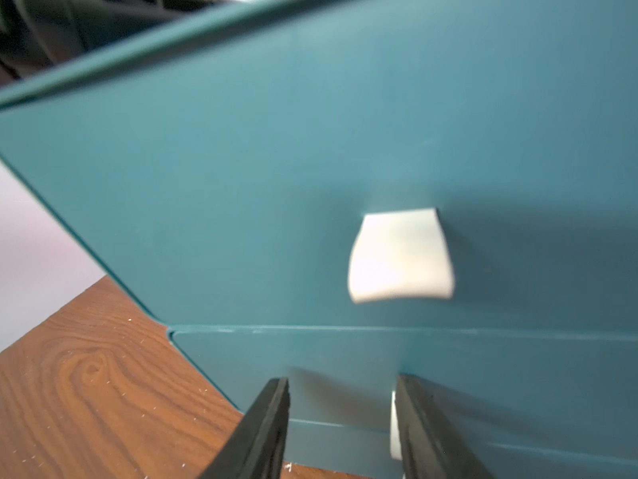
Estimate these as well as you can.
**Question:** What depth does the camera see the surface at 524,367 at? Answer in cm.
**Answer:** 7.4

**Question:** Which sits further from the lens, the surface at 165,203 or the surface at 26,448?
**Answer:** surface at 26,448

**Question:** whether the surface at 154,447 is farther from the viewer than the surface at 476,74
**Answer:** Yes.

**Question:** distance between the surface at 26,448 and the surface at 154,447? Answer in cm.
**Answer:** 14.3

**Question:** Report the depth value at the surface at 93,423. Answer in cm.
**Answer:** 26.0

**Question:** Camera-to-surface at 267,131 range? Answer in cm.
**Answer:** 5.4

